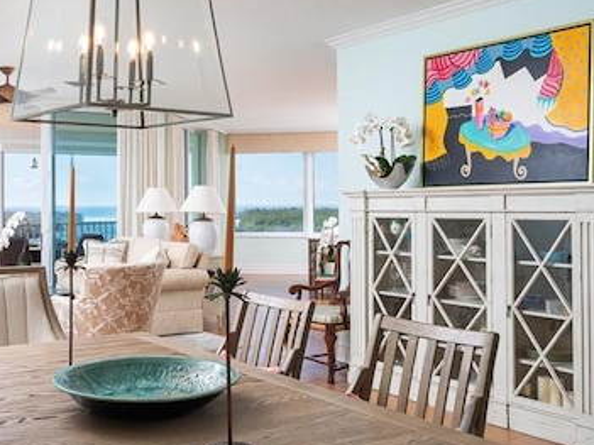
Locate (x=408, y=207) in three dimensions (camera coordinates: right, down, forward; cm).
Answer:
(68, -9, 435)

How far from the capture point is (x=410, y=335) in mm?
2003

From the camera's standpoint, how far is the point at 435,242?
4.23 meters

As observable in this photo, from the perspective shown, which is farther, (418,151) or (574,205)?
(418,151)

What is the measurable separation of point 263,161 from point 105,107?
392 inches

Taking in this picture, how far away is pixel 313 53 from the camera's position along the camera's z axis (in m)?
5.70

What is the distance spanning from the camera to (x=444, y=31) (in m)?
4.57

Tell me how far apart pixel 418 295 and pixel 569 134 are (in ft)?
4.05

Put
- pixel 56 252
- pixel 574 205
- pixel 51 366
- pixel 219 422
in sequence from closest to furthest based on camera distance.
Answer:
pixel 219 422 → pixel 51 366 → pixel 574 205 → pixel 56 252

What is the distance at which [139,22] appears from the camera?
5.74ft

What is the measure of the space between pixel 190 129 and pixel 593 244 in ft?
23.9

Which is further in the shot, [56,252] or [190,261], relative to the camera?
[56,252]

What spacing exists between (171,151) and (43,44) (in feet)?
24.8

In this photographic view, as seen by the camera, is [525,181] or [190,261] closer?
[525,181]

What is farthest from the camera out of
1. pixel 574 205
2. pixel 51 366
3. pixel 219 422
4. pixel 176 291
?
pixel 176 291

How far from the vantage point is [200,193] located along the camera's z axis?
755cm

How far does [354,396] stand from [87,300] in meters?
3.25

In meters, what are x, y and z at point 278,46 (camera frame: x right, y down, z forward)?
(-0.16, -1.39, 5.42)

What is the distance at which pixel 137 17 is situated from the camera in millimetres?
1753

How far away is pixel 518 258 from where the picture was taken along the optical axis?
3.84m

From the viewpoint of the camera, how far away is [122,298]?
4.74 m

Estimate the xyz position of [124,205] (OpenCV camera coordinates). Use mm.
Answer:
(-2225, -218, 8551)

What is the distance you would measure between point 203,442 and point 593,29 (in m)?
3.35
